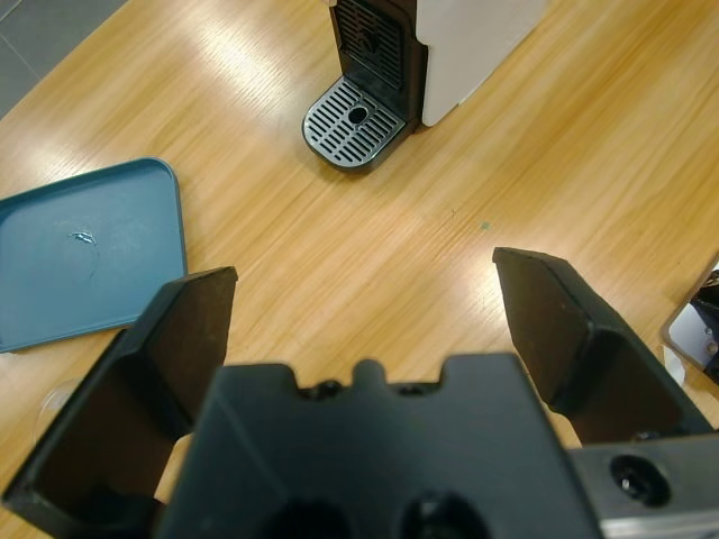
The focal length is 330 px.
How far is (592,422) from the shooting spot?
0.080 m

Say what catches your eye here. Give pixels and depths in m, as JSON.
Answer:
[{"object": "round grey perforated drip tray", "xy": [354, 122], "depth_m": 0.314}]

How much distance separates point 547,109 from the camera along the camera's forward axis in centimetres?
32.7

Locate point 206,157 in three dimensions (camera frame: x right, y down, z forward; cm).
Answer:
(-16.9, -14.1, 35.2)

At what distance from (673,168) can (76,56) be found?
2.218ft

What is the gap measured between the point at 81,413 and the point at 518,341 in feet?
0.361

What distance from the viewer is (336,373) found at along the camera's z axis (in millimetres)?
296

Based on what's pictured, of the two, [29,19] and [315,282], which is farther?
[29,19]

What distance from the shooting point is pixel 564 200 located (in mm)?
308

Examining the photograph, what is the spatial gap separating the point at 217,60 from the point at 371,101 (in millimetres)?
201

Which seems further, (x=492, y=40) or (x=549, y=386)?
(x=492, y=40)

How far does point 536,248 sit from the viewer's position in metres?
0.302

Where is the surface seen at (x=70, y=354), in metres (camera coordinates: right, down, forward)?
(-0.290, 0.062, 0.322)

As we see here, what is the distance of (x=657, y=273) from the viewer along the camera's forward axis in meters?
0.288

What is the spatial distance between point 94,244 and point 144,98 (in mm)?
176

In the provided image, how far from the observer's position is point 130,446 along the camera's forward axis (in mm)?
72

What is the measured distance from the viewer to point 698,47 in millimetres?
325

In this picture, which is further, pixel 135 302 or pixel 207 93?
pixel 207 93
